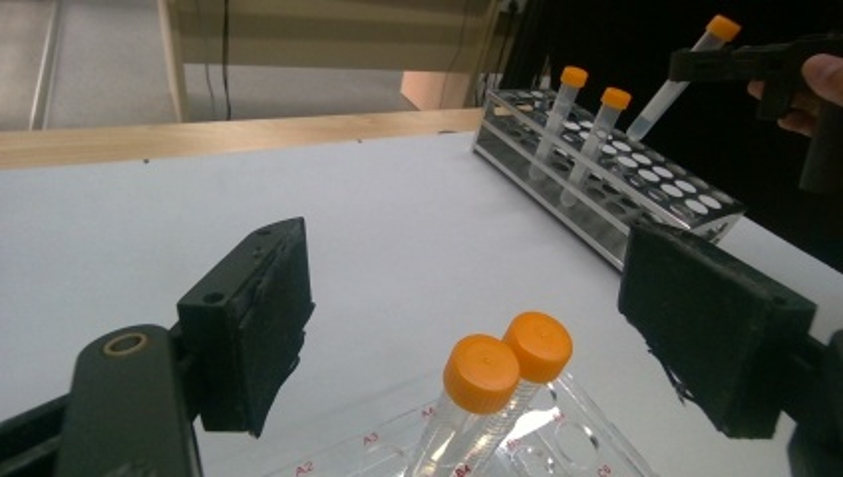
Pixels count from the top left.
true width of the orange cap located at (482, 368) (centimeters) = 2.0
